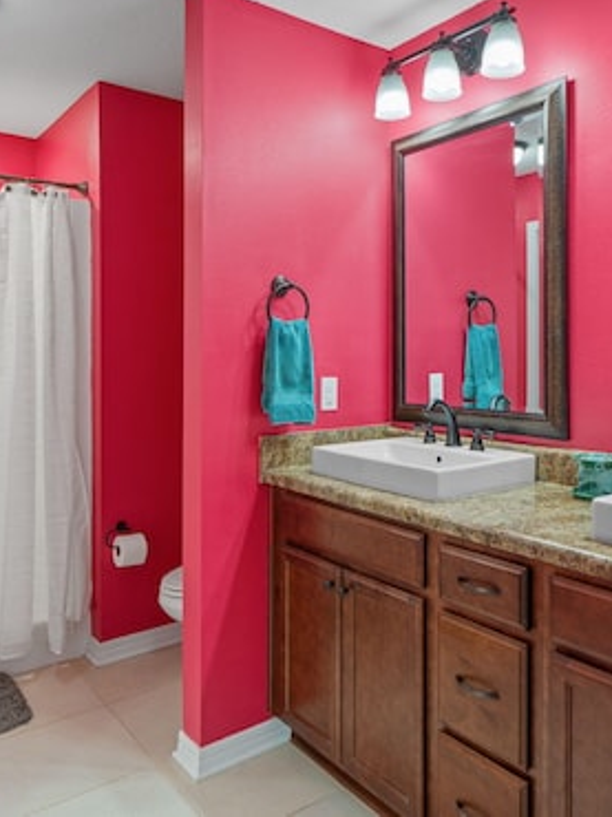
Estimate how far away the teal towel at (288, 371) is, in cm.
220.9
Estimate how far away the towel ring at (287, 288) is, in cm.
228.1
